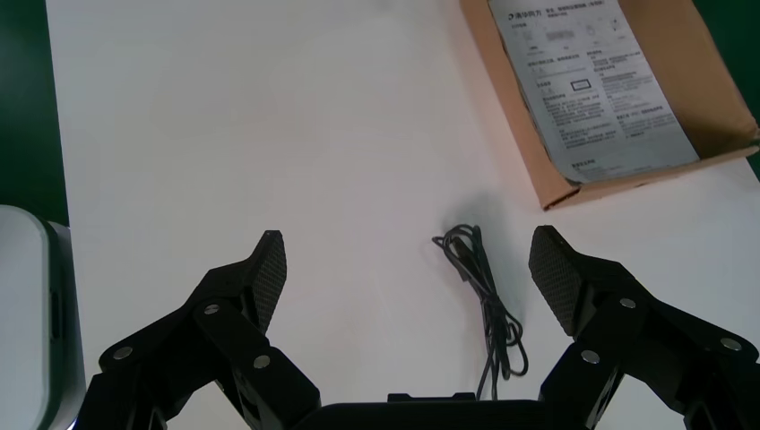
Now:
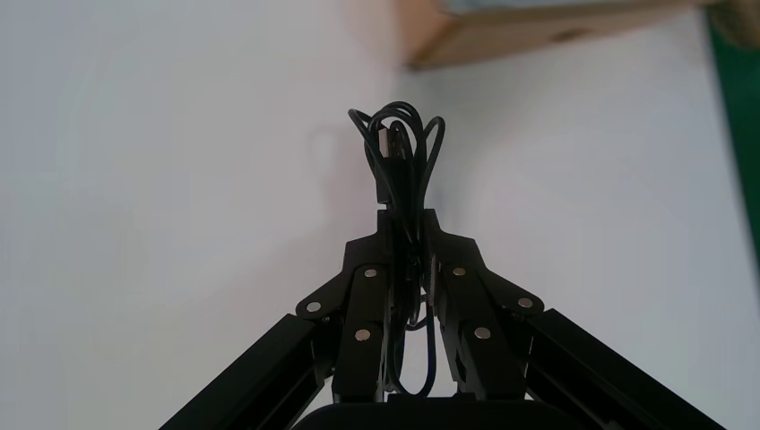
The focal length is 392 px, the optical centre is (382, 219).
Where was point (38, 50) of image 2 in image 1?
[383, 221]
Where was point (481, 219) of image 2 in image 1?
hidden
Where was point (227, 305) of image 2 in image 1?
[471, 370]
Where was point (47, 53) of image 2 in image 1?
[386, 222]
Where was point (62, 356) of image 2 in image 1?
[385, 392]
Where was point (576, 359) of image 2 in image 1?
on the gripper
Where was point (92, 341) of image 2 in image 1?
[400, 385]
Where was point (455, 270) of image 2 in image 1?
on the gripper
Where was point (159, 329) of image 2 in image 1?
[434, 381]
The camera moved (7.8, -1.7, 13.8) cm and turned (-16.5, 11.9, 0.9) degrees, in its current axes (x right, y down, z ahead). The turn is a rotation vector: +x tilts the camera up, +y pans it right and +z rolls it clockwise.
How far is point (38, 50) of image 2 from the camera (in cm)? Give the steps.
In image 1: (383, 221)
Lens distortion: small
With the camera's turn undone = (383, 221) rotated by (16.5, -11.9, -0.9) degrees = (297, 104)
Shift in x = 297 - 38 = 259 px
Pixels from centre = 297 - 382 = -85 px
Depth = (focal length × move right - pixels from centre × move ahead) / shift = (392 × 7.8 - (-85) × 13.8) / 259 = (3057.6 - (-1173)) / 259 = 4230.6 / 259 = 16.3 cm
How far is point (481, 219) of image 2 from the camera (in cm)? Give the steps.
In image 1: hidden, so can't triangulate
Estimated depth ≈ 23.6 cm
